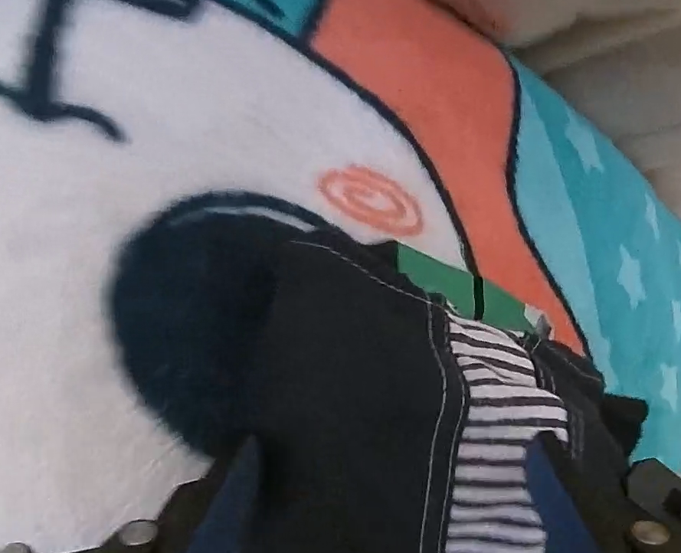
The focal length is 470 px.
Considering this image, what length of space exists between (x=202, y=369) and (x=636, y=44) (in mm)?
336

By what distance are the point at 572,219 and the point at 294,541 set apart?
251 mm

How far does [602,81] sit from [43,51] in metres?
0.358

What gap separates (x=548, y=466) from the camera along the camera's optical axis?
0.294ft

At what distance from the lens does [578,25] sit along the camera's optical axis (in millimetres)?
246

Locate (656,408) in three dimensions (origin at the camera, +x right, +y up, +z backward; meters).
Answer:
(0.254, -0.104, -0.308)

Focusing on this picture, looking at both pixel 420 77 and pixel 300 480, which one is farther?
pixel 420 77

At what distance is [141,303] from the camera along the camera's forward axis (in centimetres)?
12.2

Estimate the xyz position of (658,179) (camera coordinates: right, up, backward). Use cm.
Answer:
(34.4, 11.5, -42.5)

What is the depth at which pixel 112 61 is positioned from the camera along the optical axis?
0.416 ft

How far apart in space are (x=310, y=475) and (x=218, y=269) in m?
0.065

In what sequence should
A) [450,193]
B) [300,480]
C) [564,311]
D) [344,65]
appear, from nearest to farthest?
[300,480]
[344,65]
[450,193]
[564,311]

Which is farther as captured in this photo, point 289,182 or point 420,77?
point 420,77

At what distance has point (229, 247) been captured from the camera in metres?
0.141

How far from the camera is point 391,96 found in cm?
19.2

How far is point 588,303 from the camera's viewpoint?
0.873 ft

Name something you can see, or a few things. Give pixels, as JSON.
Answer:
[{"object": "pants", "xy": [366, 488]}]

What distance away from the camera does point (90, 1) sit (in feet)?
0.405
